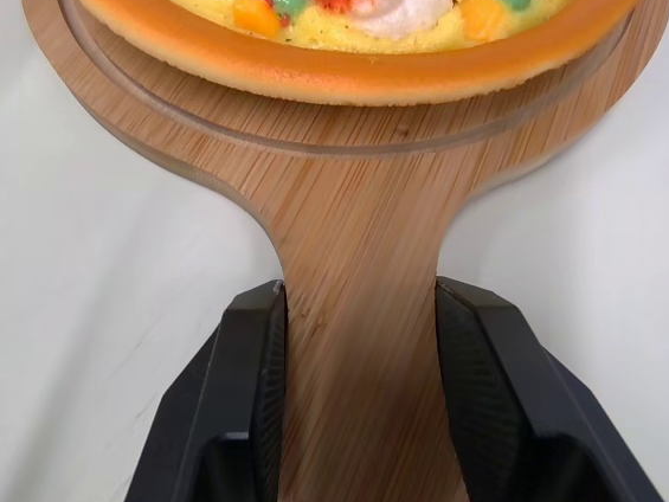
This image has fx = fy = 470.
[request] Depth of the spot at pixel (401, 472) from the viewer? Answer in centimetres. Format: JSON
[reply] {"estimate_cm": 8.4}
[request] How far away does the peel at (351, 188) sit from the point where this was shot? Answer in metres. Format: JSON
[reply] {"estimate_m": 0.104}
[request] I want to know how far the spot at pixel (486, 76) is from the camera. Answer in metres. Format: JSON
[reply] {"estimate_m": 0.093}
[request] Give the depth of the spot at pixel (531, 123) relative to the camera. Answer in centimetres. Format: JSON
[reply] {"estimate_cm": 11.1}
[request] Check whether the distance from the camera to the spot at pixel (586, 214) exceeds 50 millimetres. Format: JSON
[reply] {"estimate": true}
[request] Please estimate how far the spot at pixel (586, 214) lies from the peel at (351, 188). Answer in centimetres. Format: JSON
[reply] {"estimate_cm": 6.4}
